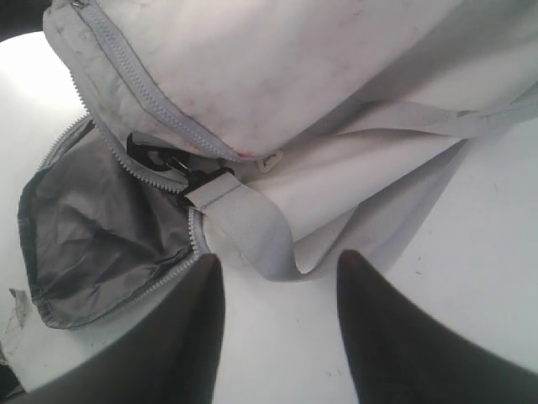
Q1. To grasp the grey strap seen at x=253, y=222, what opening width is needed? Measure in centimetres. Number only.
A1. 3.8

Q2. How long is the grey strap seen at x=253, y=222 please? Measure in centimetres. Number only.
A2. 9.6

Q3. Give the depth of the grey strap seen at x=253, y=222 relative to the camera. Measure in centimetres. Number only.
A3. 26.0

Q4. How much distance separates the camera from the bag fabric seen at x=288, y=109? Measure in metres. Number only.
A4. 0.282

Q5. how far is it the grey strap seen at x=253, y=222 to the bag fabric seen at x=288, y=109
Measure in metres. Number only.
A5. 0.081

